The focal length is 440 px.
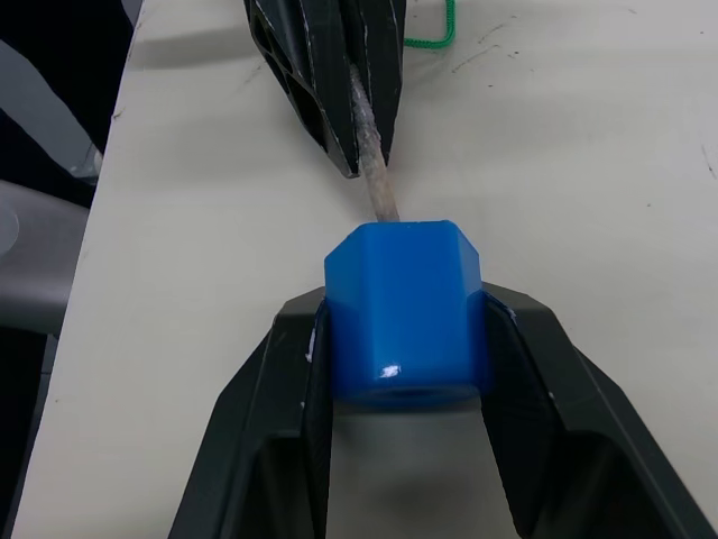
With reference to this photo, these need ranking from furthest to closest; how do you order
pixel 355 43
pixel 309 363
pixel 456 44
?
pixel 456 44
pixel 355 43
pixel 309 363

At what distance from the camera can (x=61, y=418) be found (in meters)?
0.094

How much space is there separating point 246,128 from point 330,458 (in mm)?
95

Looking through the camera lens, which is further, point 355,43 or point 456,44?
point 456,44

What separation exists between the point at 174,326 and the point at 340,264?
46mm

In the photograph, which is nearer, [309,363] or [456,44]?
[309,363]

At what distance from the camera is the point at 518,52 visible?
0.139 meters

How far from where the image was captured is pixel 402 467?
0.084m

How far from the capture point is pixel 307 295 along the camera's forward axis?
0.290 feet

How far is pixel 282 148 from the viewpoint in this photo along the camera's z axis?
126mm

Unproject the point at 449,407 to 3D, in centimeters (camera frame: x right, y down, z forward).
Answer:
(1.8, 2.8, 8.6)

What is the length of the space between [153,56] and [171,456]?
0.414 feet

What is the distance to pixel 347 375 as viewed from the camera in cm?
7.5

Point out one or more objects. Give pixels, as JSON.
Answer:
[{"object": "green cord", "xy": [435, 44]}]

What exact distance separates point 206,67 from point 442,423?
128mm

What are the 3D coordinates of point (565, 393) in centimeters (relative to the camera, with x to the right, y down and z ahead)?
(2.9, 1.8, 6.0)

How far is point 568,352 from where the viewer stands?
0.066m

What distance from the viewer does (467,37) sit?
0.466 feet
